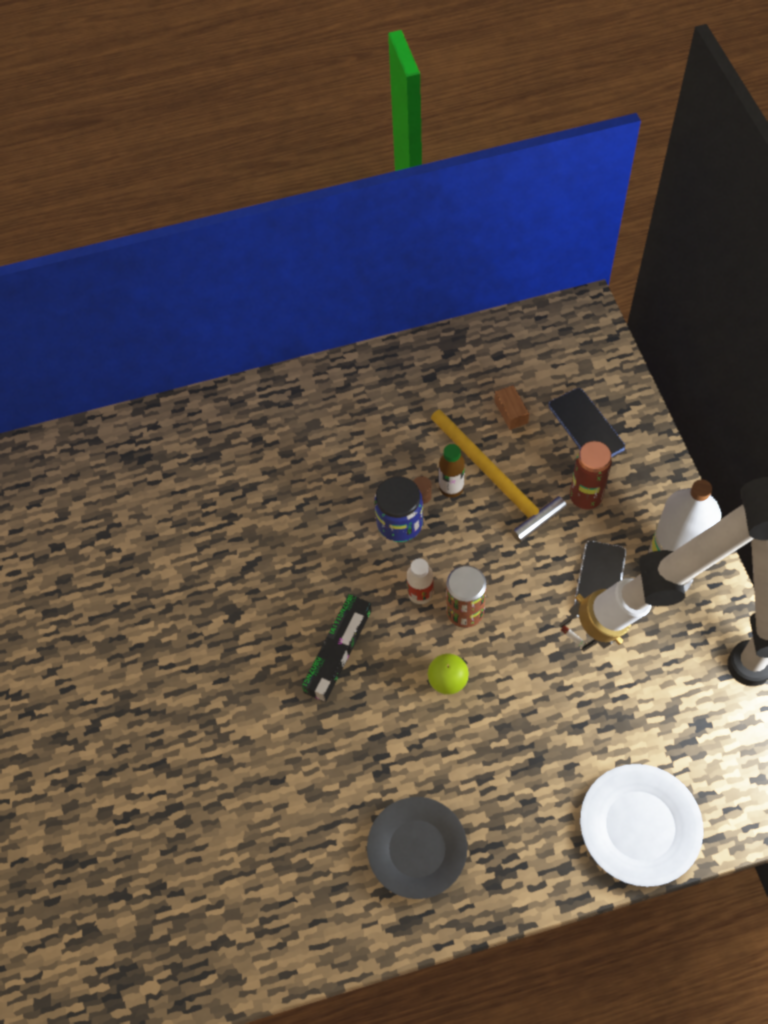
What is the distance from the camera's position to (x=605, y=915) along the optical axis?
2648mm

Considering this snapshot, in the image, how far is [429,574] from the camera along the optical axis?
1966 millimetres

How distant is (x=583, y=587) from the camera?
2.026 m

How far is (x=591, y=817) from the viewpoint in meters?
1.832

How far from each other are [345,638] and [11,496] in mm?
714

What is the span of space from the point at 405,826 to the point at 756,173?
117.0 cm

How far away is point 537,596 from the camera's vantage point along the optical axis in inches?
79.94

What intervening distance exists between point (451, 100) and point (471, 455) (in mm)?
2188

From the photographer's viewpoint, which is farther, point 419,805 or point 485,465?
point 485,465

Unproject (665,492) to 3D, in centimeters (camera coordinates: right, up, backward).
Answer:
(51.8, 3.6, -211.7)

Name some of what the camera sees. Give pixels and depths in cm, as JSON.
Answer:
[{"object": "hammer", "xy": [502, 481], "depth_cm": 211.5}, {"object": "phone", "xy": [584, 421], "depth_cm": 218.8}]

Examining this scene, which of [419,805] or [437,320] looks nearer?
[419,805]

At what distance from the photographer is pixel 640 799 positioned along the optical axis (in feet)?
6.071

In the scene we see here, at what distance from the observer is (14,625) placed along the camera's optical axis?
6.722 ft

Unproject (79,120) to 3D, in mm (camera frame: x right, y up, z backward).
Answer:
(-1044, 1342, -3948)

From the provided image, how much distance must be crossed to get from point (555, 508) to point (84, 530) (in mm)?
868

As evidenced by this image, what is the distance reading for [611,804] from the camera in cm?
184.9

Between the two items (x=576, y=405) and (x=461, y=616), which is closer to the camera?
(x=461, y=616)
